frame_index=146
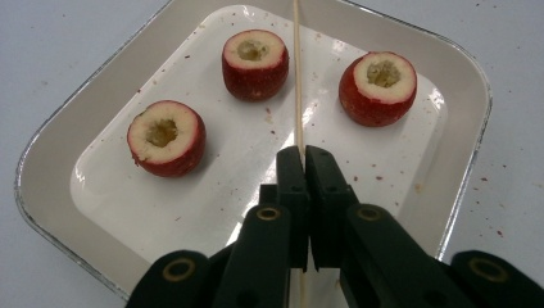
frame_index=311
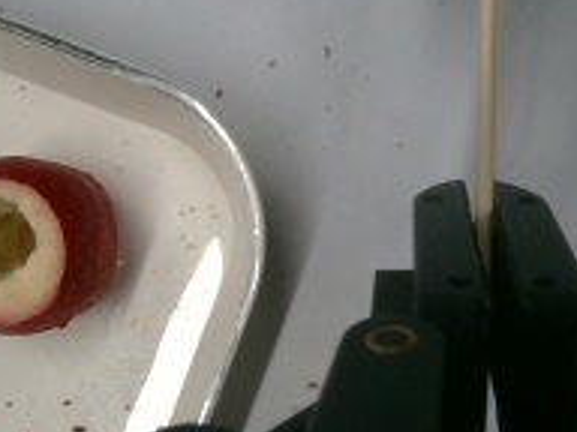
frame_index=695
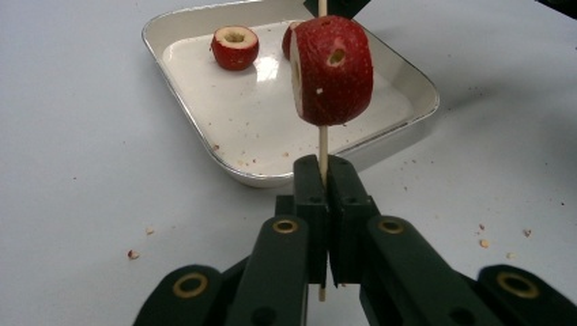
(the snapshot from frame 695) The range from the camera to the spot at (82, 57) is 185 millimeters.
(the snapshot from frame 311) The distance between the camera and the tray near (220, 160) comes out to 125 millimeters.
